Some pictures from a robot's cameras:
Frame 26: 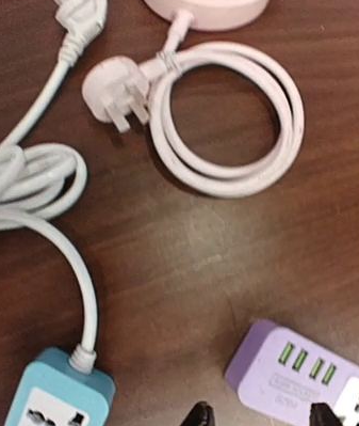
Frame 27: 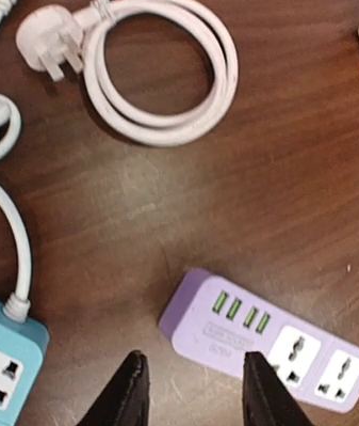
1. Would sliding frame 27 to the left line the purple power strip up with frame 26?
no
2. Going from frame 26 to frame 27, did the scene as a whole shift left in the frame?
yes
